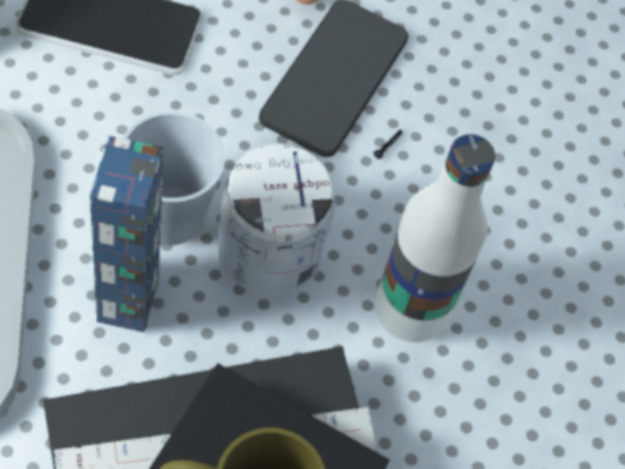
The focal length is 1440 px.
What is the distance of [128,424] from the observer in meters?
1.021

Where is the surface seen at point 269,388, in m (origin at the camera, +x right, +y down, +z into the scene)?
(-0.031, 0.112, 1.045)

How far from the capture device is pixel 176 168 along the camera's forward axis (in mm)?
1134

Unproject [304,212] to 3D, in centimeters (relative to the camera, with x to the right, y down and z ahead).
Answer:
(-0.6, -1.6, 104.4)

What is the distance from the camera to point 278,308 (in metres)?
1.116

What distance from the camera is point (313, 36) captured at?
1233 millimetres

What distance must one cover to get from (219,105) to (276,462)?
0.371 m

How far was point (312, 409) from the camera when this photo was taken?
1.041 meters

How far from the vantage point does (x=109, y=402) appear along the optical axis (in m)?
1.027

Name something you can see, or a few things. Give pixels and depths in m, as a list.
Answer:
- cup [183,169]: 1.133 m
- phone [333,77]: 1.214 m

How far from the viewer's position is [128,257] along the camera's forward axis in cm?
98.9

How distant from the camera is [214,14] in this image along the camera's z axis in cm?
124.3
